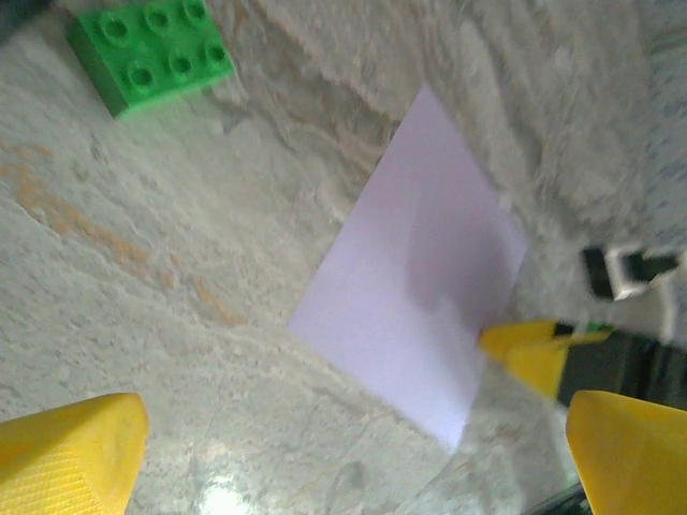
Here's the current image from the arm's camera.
Please check if the fingers are aligned to the green block @ column 150, row 48 within 4 cm.
(a) No (b) Yes
-> a
